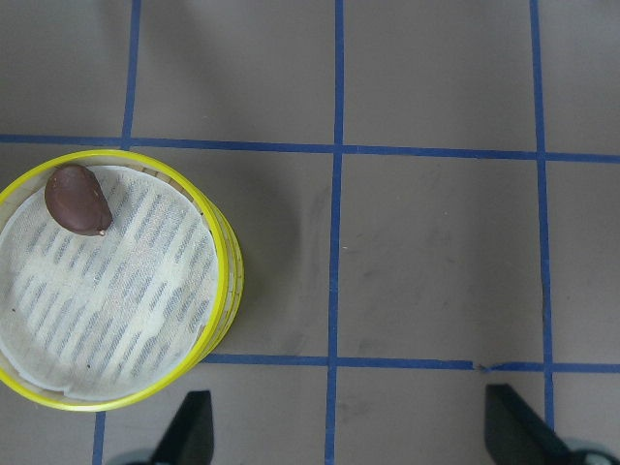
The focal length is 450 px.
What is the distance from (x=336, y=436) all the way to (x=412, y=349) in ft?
0.40

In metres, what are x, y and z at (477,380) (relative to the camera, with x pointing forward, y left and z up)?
(0.485, -0.175, -0.163)

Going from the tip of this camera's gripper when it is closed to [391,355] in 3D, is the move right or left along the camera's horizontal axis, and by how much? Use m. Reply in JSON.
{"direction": "right", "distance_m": 0.072}

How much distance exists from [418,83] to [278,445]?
432 millimetres

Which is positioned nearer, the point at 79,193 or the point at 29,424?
the point at 79,193

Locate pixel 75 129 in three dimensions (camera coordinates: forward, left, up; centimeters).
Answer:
(50.9, 27.5, 11.4)

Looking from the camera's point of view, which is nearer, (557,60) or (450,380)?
(450,380)

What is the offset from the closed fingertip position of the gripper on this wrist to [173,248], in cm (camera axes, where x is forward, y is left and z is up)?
(25.5, 14.2, 4.2)

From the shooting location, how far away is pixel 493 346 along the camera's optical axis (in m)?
0.49

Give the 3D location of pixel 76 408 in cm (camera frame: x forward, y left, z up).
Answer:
(36.9, 19.8, -14.8)

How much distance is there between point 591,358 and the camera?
19.26 inches

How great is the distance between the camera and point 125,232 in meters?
0.42

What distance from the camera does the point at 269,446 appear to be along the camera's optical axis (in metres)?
0.47

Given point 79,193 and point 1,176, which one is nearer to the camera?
point 79,193

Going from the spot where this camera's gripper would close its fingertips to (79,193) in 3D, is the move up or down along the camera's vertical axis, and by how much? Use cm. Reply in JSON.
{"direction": "up", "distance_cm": 9.1}

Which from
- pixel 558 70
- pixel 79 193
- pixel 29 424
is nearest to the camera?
pixel 79 193

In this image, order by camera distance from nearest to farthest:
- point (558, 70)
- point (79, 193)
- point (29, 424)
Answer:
point (79, 193)
point (29, 424)
point (558, 70)

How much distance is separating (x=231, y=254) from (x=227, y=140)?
0.502 ft

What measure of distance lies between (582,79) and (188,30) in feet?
1.54

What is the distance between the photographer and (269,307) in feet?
1.61

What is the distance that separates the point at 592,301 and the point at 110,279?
1.660 ft

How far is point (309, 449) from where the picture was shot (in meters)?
0.47

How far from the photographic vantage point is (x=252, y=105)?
1.694ft

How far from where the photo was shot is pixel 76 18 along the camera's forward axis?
0.52 meters

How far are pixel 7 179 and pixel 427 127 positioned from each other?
0.48 metres

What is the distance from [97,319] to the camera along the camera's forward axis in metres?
0.42

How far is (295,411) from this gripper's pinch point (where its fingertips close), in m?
0.35
